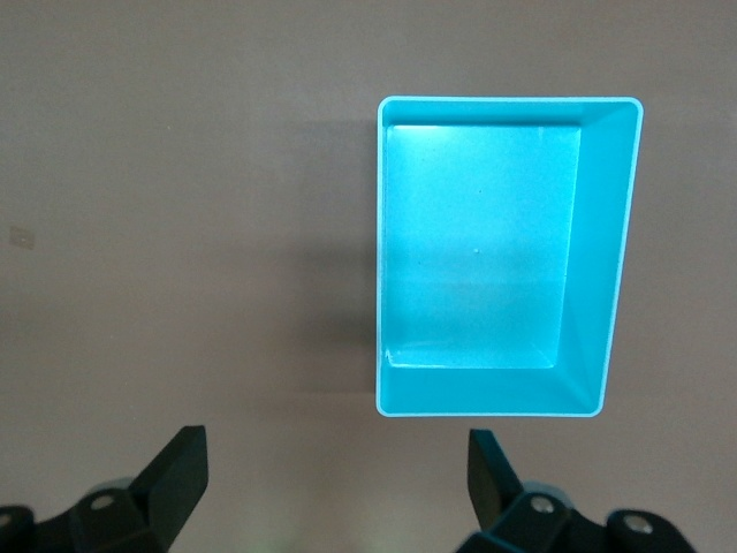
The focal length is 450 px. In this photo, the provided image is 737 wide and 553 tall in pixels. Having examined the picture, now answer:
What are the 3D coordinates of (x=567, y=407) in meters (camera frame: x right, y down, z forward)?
(0.211, 0.139, 0.479)

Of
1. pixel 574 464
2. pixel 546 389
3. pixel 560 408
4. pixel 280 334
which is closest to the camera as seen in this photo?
pixel 560 408

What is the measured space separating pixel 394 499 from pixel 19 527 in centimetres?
58.1

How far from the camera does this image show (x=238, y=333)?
55.7cm

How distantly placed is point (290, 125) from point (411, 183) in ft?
0.497

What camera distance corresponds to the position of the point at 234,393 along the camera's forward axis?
0.577 m

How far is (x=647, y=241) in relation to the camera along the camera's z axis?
52.3cm

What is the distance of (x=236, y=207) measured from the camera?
1.710ft

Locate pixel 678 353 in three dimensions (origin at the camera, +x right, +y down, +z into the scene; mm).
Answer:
(386, 94, 555)

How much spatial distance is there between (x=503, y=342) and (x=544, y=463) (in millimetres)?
185

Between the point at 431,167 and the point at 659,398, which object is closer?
the point at 431,167

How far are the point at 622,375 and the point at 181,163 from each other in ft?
1.961

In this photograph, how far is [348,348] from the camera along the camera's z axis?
22.06 inches

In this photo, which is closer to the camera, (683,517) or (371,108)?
(371,108)

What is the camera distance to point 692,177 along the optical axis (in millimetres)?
505

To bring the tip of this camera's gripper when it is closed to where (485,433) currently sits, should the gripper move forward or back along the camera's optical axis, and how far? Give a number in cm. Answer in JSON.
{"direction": "back", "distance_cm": 2.6}

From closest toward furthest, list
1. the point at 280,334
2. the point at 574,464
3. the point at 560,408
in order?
the point at 560,408
the point at 280,334
the point at 574,464

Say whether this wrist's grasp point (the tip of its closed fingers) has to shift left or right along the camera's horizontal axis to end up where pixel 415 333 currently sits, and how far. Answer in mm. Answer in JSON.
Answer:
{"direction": "right", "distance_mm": 65}

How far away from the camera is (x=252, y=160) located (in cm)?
50.8

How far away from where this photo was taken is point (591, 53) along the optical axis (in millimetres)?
477

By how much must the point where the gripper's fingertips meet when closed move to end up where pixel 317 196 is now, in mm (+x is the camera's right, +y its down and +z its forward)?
(-52, -155, 353)

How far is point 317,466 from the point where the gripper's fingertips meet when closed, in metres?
0.482

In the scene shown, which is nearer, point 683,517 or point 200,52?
point 200,52

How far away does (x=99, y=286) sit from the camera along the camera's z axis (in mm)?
545

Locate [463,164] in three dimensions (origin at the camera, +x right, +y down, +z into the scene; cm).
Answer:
(10.5, -13.0, 50.7)

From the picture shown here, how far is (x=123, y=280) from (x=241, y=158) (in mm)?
211

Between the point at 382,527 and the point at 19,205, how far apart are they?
0.623 m
